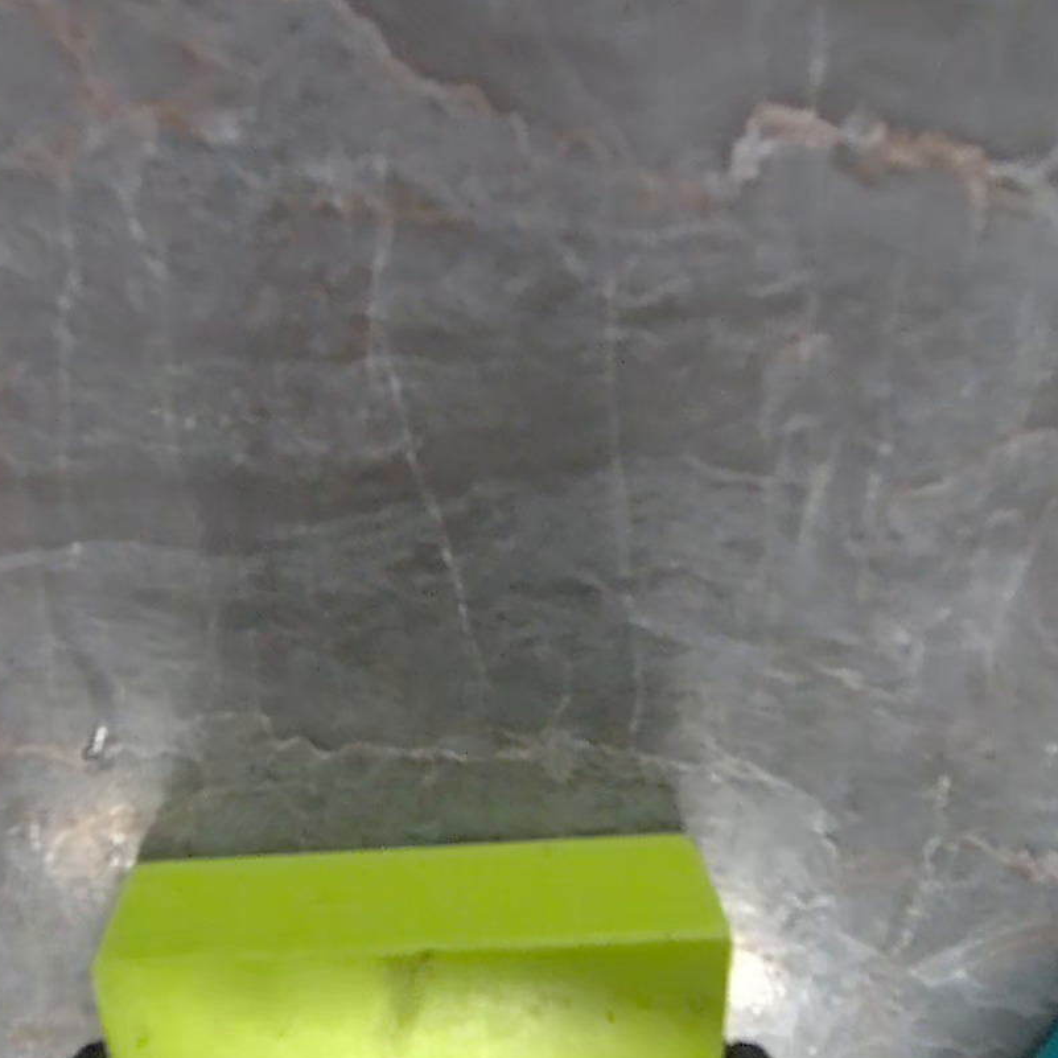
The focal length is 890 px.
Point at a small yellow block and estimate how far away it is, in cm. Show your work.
Pixel: (391, 1015)
Edges: (106, 1033), (723, 998)
Span in the image = sqrt((723 - 106)^2 + (1033 - 998)^2) = 618 px
True span ≈ 6.0 cm
Distance = focal length * true span / span in the image = 890 * 6.0 / 618 = 8.6 cm
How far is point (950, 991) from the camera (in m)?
0.103
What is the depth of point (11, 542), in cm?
8.3
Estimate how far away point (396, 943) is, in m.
0.085
